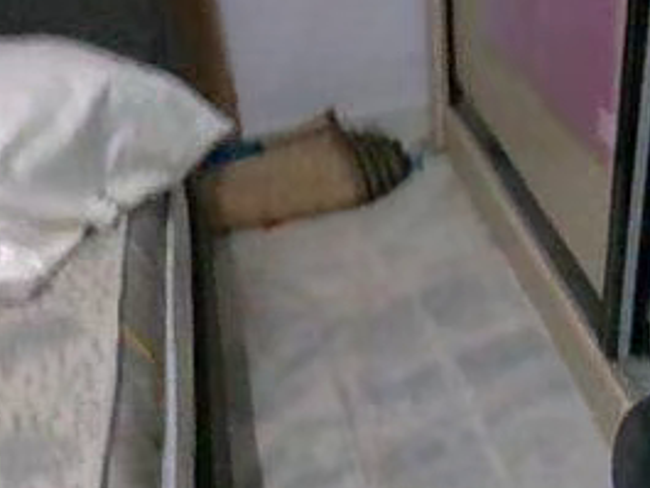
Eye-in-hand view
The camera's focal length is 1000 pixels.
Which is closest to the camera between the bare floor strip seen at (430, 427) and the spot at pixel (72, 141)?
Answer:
the spot at pixel (72, 141)
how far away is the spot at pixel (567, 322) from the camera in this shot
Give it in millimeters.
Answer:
About 1274 mm.
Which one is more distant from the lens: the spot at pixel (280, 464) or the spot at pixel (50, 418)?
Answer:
The spot at pixel (280, 464) lies farther out.
